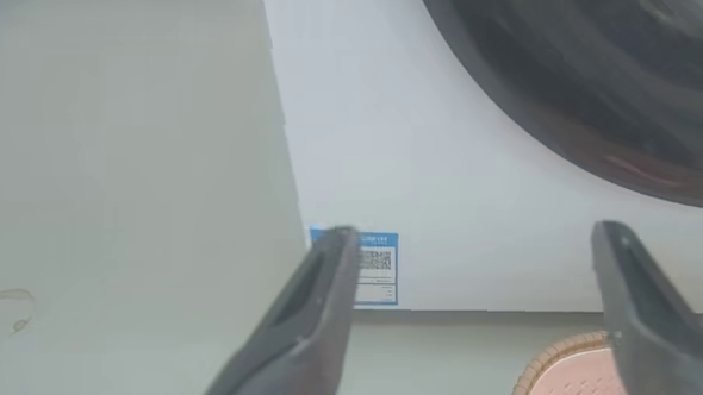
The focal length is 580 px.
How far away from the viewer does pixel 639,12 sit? 26.9 cm
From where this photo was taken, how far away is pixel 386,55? 32.4 cm
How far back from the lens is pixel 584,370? 39.3 cm
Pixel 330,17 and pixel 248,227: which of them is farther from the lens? Pixel 248,227
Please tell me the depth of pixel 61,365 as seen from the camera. 56.5 cm
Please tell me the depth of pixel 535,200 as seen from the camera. 39.9 cm
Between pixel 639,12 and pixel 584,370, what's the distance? 25.3 cm
